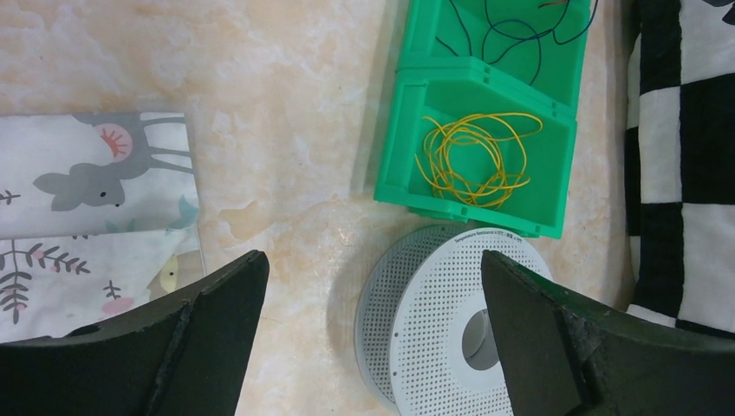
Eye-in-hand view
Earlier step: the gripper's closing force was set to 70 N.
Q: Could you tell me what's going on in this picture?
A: Two dark gripper fingers hover over a marbled beige surface with green bins holding thin loops and strands, round pale perforated discs, a cloth printed with animals and plants, and a black-and-white checkered fabric.
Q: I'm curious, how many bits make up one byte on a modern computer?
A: Eight bits
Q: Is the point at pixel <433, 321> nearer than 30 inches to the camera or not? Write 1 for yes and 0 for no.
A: 1
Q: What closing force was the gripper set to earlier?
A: 70 N
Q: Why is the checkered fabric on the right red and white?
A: It isn't red and white; the checkered fabric is black and white.
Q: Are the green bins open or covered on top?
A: Open on top
